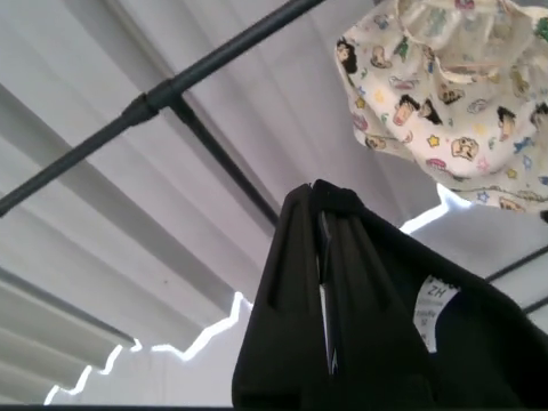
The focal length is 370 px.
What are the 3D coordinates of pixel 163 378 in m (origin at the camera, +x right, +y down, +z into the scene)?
(-0.474, 0.746, 1.606)

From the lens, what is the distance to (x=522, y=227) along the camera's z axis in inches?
50.43

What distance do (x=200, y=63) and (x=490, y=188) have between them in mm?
617

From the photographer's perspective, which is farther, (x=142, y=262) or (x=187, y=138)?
(x=142, y=262)

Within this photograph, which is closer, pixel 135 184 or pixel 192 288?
pixel 135 184

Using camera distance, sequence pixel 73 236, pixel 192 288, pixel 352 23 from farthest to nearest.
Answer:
pixel 192 288
pixel 73 236
pixel 352 23

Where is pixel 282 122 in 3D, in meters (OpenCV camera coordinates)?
(0.026, -0.245, 1.104)

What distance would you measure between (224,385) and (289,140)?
976 millimetres

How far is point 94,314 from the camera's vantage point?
1.430 meters

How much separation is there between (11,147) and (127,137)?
300 mm

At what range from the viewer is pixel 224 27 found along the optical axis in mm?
918

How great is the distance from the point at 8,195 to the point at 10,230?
650mm

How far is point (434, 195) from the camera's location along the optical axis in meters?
1.435

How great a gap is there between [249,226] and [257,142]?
32.3 cm

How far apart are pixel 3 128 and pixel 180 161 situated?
452 mm

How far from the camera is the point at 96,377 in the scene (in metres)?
1.781

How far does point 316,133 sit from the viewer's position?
114.5 centimetres

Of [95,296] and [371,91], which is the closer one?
[371,91]

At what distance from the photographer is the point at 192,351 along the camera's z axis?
161.8 centimetres

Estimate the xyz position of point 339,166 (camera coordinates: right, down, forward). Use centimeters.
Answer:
(21.9, -13.1, 123.9)

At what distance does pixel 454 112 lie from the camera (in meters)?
0.679

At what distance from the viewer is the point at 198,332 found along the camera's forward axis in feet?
5.326

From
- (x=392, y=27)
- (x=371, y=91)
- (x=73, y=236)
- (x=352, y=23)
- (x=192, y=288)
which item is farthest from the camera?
(x=192, y=288)
